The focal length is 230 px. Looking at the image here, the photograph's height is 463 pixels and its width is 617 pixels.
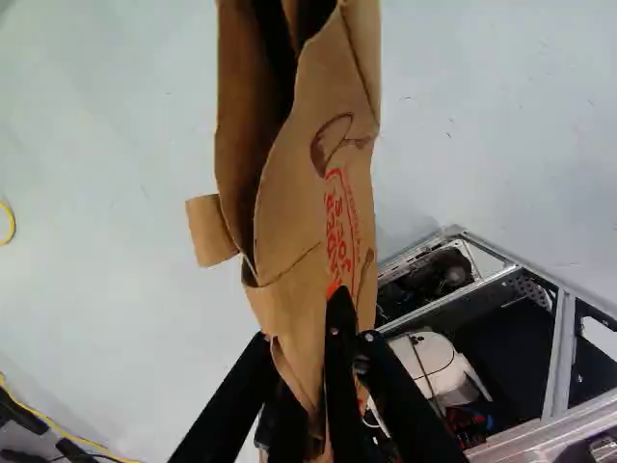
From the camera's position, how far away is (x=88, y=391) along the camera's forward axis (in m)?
1.023

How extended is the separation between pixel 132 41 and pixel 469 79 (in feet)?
2.973

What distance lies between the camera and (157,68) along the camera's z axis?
616 millimetres

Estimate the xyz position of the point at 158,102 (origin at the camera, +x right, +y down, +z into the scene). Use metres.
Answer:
(-0.452, -0.389, 0.643)

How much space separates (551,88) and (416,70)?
0.371 m

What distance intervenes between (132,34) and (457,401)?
1.093 meters

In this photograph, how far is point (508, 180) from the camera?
2.195ft

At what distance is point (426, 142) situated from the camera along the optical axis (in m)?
0.649

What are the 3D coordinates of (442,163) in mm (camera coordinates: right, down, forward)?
(362, -222, 664)

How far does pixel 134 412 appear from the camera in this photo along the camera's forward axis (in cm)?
105.1

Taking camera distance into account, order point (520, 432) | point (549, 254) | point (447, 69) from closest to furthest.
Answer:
point (520, 432), point (447, 69), point (549, 254)

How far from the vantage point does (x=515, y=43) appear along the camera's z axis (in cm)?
56.7

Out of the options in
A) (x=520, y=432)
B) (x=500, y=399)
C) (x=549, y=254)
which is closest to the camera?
(x=520, y=432)

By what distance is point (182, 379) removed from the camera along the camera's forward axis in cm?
96.7

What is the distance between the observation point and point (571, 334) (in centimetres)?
27.9

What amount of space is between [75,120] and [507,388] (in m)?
1.212

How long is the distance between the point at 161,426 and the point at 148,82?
4.694 ft

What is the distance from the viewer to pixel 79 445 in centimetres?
116.5

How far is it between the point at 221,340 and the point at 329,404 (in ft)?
3.084

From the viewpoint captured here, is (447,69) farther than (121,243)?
No

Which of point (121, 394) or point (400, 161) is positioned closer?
point (400, 161)

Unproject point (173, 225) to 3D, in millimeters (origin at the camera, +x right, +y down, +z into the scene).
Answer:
(-477, -49, 754)

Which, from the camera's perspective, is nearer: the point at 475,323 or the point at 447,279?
the point at 475,323
